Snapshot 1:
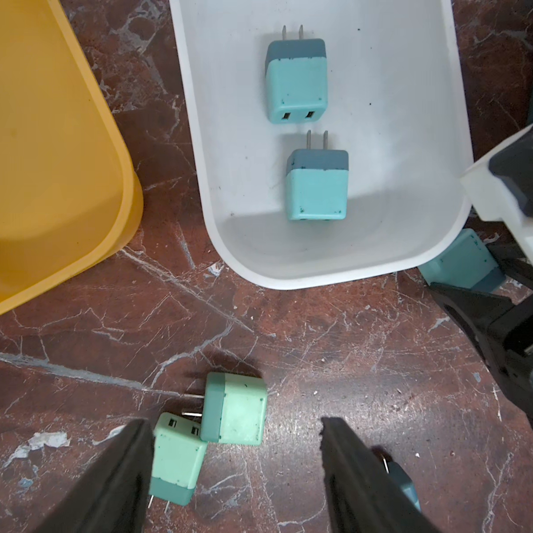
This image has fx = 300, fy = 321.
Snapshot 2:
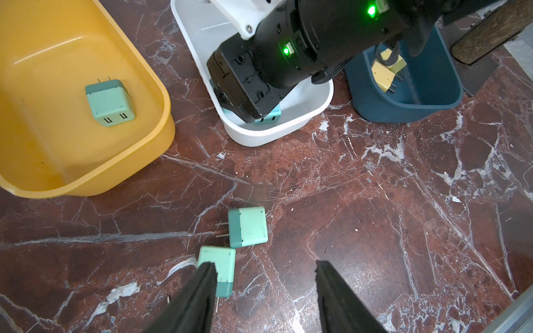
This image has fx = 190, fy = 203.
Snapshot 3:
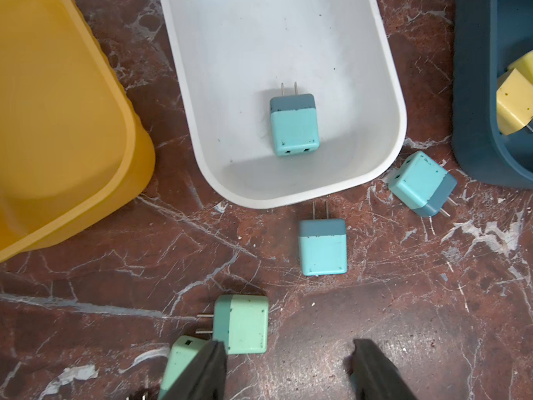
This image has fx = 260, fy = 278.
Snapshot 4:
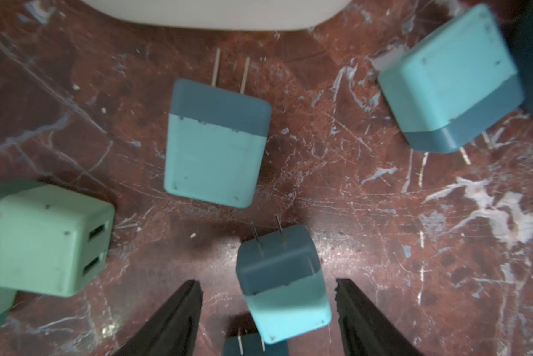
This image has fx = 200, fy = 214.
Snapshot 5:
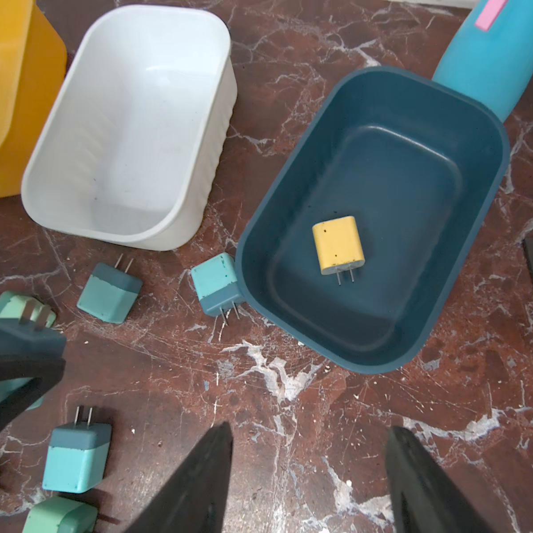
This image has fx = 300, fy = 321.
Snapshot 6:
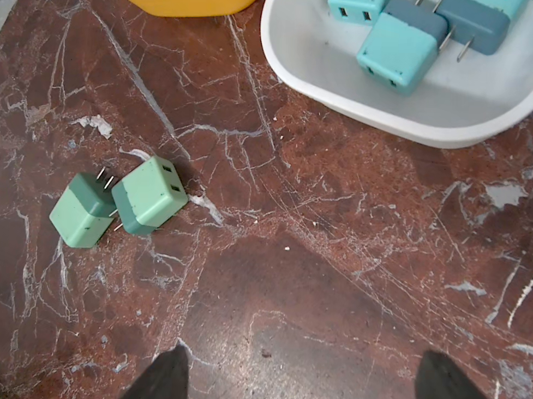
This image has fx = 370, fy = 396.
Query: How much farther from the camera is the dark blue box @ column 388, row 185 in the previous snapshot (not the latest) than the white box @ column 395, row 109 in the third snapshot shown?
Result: 11.6 cm
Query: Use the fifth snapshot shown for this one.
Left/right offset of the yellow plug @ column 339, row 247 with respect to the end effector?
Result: 2.8 cm right
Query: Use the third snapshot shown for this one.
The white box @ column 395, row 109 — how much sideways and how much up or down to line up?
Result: 8.4 cm right, then 6.0 cm up
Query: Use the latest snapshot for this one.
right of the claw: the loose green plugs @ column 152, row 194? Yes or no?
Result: no
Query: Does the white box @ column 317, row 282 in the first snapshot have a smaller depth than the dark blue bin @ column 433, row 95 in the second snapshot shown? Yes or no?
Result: yes
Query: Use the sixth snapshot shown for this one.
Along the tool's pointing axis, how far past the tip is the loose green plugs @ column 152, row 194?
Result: 17.2 cm
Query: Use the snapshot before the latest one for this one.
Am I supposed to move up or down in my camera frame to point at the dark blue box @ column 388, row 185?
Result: up
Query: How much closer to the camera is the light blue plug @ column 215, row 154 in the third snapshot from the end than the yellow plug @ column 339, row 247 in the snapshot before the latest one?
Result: 19.6 cm
